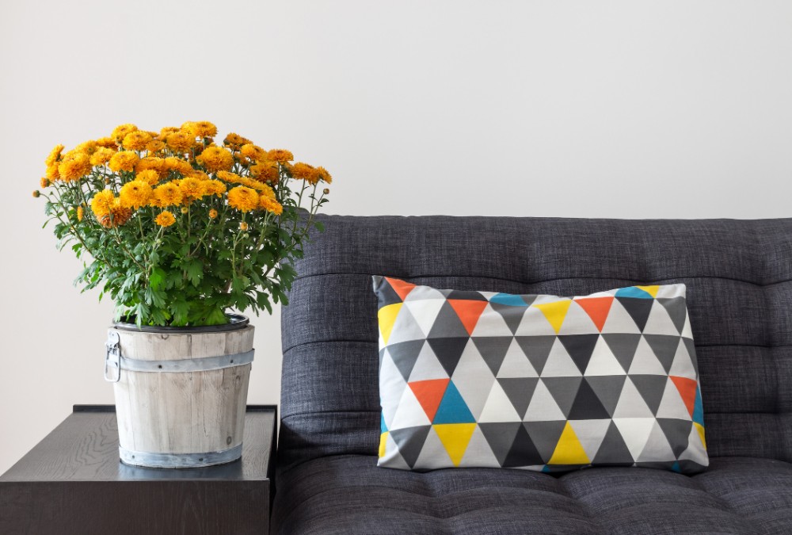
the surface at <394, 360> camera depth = 71.8 in.
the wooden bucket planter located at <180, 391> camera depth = 65.1 in.
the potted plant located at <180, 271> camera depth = 64.8 in.
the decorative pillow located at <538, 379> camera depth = 71.7 in.
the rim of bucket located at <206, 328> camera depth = 65.6 in.
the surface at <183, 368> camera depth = 64.9 in.
